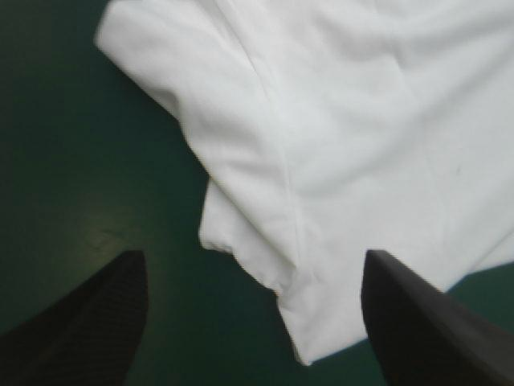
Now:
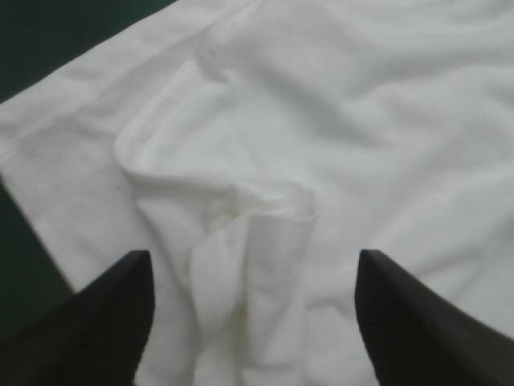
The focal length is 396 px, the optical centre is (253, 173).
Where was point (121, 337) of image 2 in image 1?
on the gripper
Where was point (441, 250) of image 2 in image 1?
[494, 28]
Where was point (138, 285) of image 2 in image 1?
on the gripper
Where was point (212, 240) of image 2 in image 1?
out of view
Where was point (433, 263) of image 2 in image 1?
[486, 38]
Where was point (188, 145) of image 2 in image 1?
out of view
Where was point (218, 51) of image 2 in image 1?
out of view
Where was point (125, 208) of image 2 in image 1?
out of view
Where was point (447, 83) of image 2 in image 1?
out of view
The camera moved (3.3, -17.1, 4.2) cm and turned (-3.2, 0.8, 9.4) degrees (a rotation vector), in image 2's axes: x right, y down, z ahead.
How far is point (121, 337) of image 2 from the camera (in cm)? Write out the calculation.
Match in image 1: it moves with the camera, so can't triangulate
Depth by eye ≈ 9.5 cm
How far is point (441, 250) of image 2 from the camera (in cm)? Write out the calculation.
Match in image 1: (494, 28)
Lens distortion: small
With the camera's turn undone = (494, 28) rotated by (3.2, -0.8, -9.4) degrees = (463, -34)
Shift in y = -34 − 250 = -284 px
Pixels from centre = -34 − 173 = -207 px
Depth = (focal length × move down − pixels from centre × move ahead) / shift = (396 × (-17.1) − (-207) × 4.2) / (-284) = (-6771.6 − (-869.4)) / (-284) = -5902.2 / (-284) = 20.8 cm
